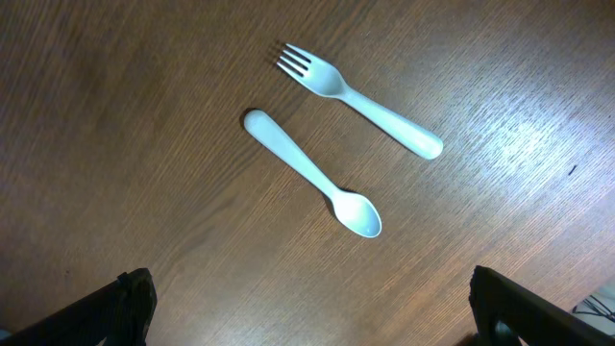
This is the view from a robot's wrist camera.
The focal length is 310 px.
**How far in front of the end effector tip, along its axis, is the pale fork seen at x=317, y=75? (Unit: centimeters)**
18.9 centimetres

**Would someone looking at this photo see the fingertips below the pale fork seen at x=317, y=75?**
yes

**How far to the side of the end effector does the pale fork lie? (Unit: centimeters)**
0.9 centimetres to the right

